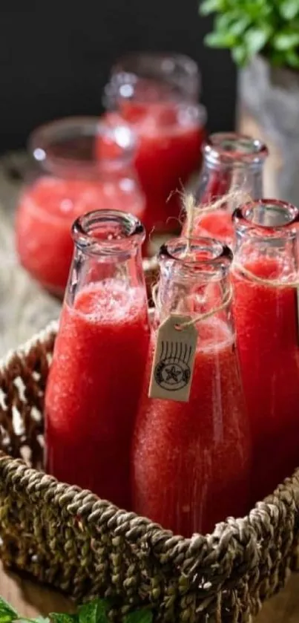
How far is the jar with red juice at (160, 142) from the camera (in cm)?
152.5
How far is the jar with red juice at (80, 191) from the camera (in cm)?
140.8
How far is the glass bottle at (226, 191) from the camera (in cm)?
105.2
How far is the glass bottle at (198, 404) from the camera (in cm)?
94.0
